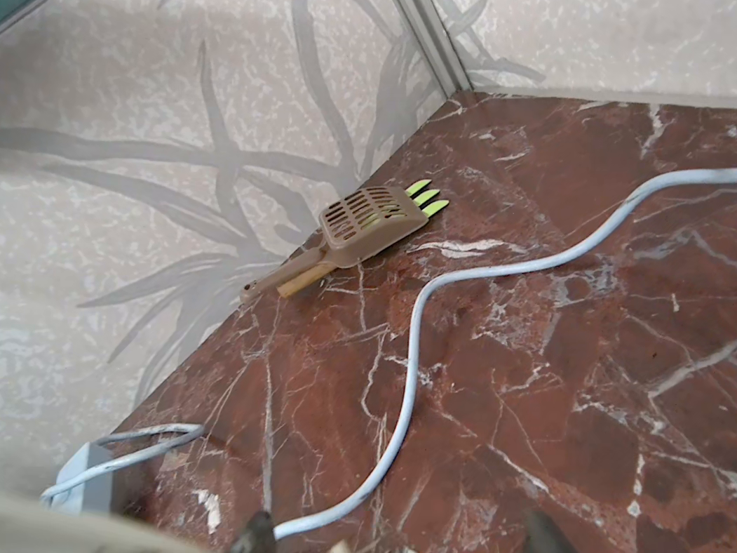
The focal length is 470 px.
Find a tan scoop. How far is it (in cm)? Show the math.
Location: (364, 221)
Endpoints: (243, 287), (411, 198)
Size in the image = √((411 - 243)² + (287 - 198)²) = 190 px
True size ≈ 18.8 cm
Distance from the camera = focal length × true size / size in the image = 470 × 18.8 / 190 = 46.5 cm
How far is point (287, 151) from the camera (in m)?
0.584
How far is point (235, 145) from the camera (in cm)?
55.5
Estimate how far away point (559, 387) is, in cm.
27.9
